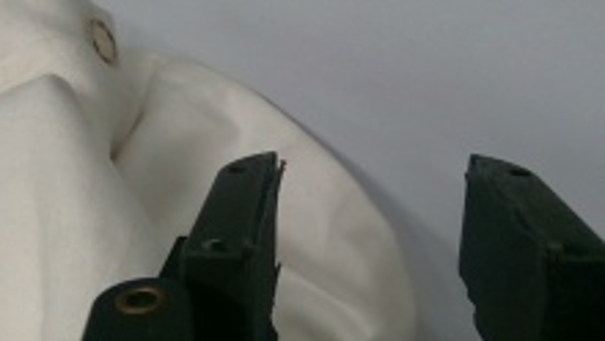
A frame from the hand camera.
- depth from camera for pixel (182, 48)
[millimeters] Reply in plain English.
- Estimated at 195 mm.
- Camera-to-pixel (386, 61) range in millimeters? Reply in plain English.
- Pixel (386, 61) sits about 180 mm away.
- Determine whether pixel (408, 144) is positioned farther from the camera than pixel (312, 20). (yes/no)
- No.
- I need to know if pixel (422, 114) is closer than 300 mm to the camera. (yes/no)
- Yes.
